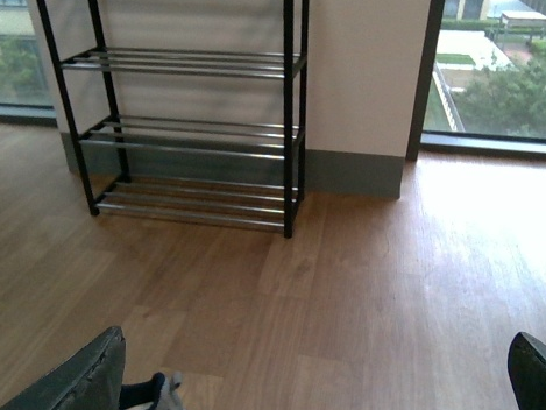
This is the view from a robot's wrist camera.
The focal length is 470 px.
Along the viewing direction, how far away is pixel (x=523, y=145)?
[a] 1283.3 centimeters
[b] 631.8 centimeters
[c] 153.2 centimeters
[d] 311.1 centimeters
c
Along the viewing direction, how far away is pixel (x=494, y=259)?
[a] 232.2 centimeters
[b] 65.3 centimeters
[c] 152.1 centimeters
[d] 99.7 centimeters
d
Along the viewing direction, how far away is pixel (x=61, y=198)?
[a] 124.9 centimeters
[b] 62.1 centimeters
a
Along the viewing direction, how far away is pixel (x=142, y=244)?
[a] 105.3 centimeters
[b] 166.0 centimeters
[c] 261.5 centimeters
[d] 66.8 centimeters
a
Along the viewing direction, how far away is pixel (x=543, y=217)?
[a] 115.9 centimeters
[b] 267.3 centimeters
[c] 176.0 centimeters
a
